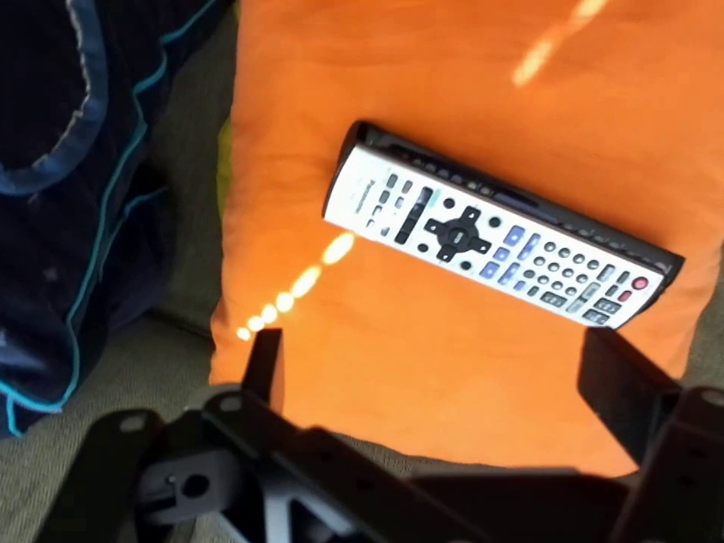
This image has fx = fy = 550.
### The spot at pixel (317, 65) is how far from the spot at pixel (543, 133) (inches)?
5.5

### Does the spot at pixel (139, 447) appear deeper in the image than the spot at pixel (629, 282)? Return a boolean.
false

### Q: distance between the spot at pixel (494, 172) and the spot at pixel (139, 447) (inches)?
11.1

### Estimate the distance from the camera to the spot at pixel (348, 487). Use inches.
3.3

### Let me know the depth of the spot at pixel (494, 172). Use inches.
13.3

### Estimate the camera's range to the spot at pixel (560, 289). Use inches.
12.6

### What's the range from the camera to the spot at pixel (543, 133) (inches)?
12.9

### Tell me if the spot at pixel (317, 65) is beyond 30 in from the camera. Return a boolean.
false

